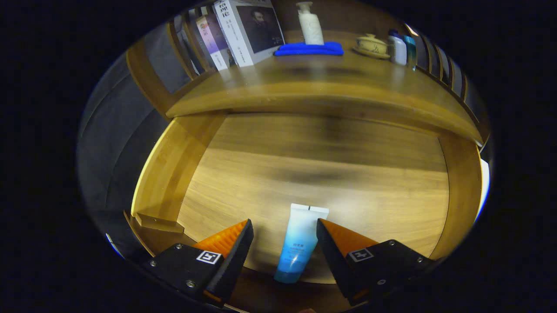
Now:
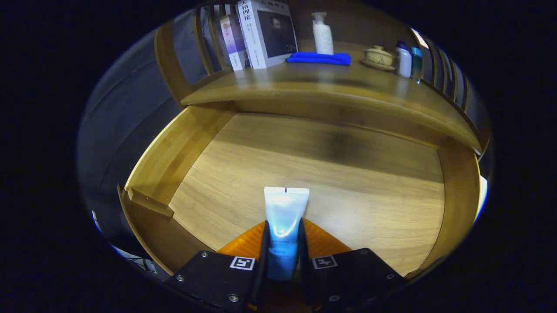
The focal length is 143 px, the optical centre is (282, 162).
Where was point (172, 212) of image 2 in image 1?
[182, 228]
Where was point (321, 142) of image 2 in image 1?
[322, 140]
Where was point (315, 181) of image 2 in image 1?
[321, 183]
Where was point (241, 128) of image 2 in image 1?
[235, 132]
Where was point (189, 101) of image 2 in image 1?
[176, 113]
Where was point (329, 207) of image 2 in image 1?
[338, 209]
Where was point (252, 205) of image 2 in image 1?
[260, 215]
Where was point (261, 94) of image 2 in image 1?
[252, 100]
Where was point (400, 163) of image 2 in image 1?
[403, 155]
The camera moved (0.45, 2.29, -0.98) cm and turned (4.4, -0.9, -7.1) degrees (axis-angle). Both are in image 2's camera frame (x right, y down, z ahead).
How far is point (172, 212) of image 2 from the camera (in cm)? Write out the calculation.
Match in image 1: (182, 228)
Lens distortion: too large to triangulate
Estimated depth ~ 17.8 cm
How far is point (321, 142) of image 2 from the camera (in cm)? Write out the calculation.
Match in image 1: (322, 140)
Lens distortion: small
With the camera's turn undone = (322, 140) rotated by (-4.4, 0.9, 7.1) degrees = (326, 156)
Disparity in y = 156 - 142 = 14 px
Pixels from centre = 156 - 162 = -6 px
Depth = (focal length * move down - pixels from centre * move ahead) / disparity = (143 * 2.29 - (-6) * (-0.98)) / 14 = (327.47 - 5.88) / 14 = 321.59 / 14 = 23.0 cm
